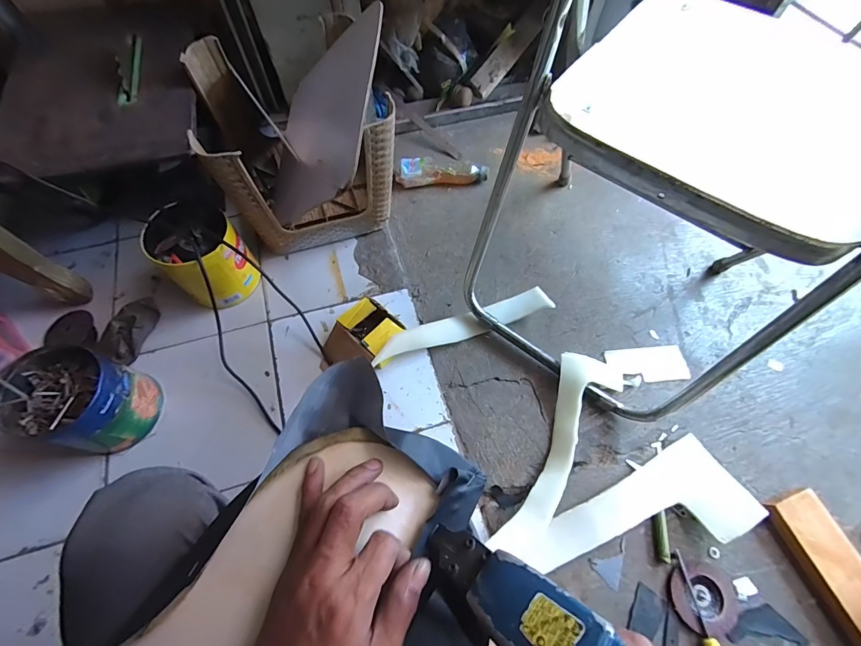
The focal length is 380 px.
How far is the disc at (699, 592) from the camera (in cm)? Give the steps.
Opposite edges: (703, 563), (703, 640)
Actual span ≈ 12.1 cm
Span in the image = 640 - 563 = 77 px
Depth = focal length · actual span / span in the image = 380 · 12.1 / 77 = 59.7 cm
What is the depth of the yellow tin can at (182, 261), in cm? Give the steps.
Opposite edges: (156, 211), (250, 296)
Actual span ≈ 25.0 cm
Span in the image = √((250 - 156)² + (296 - 211)²) = 127 px
Depth = focal length · actual span / span in the image = 380 · 25.0 / 127 = 74.8 cm
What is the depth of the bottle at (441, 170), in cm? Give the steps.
Opposite edges: (394, 174), (487, 169)
Actual span ≈ 23.4 cm
Span in the image = √((487 - 394)² + (174 - 169)²) = 93 px
Depth = focal length · actual span / span in the image = 380 · 23.4 / 93 = 95.6 cm
